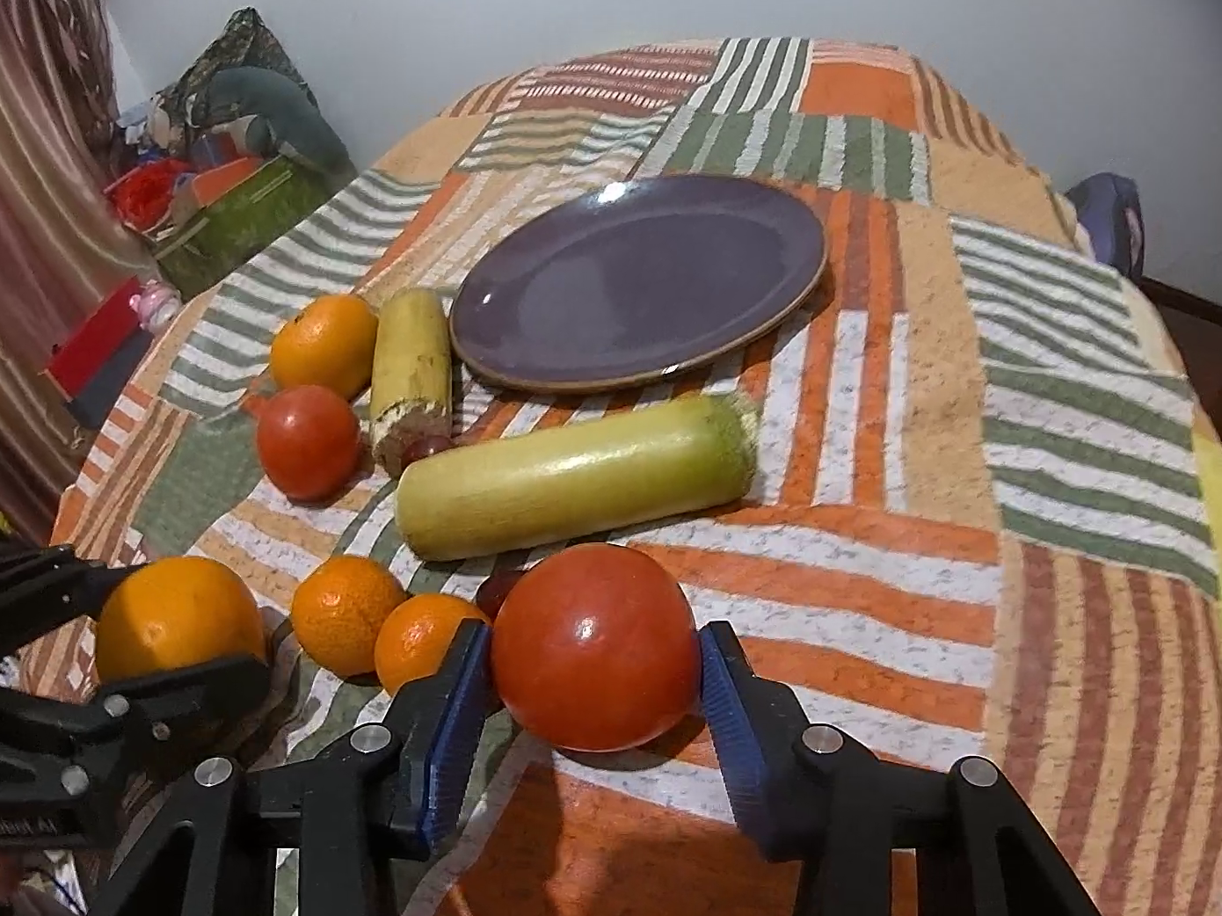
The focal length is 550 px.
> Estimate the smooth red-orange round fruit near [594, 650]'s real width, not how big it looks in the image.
Close to 4 centimetres.
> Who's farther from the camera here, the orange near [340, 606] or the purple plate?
The purple plate, it's more distant.
